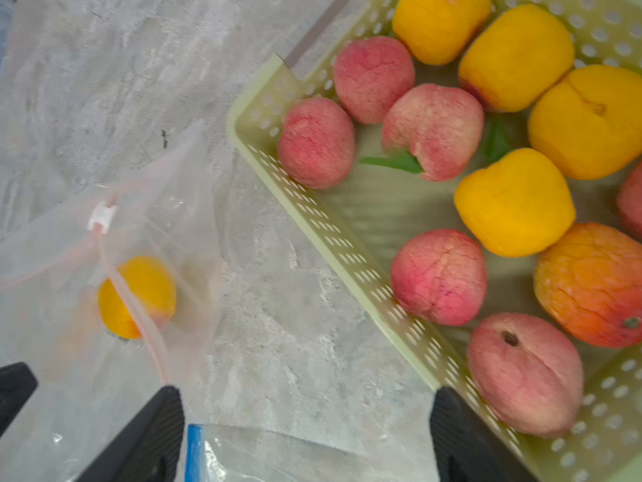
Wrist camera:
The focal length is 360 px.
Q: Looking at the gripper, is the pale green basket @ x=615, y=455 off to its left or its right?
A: Right
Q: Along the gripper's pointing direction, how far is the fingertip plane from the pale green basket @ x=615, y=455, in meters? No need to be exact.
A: 0.04 meters
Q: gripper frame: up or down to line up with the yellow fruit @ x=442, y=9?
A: Up
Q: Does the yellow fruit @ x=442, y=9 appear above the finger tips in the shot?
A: Yes
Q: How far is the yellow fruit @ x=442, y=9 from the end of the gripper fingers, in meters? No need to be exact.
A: 0.26 meters
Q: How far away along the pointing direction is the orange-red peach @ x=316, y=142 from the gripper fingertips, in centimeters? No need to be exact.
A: 20 centimeters
